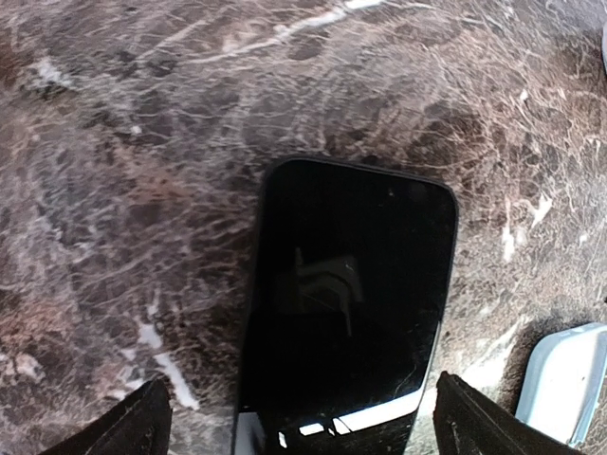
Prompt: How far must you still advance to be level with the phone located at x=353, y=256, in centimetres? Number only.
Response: 3.5

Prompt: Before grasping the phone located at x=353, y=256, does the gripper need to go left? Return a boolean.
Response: false

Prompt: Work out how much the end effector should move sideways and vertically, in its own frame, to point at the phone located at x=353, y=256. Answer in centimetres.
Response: 1.7 right; 3.3 up

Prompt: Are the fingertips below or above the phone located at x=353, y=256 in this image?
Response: below

